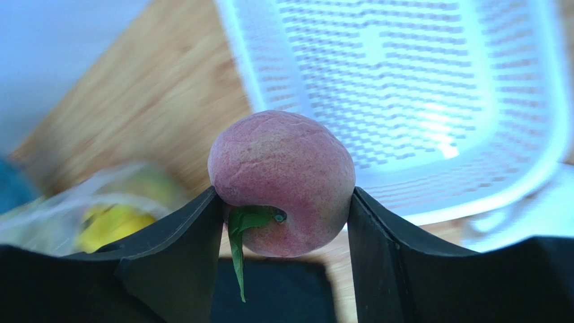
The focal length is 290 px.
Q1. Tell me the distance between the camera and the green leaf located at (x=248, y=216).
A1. 13.1 centimetres

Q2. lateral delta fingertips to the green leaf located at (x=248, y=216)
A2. left 1.5 centimetres

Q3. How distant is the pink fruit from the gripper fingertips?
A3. 3.7 centimetres

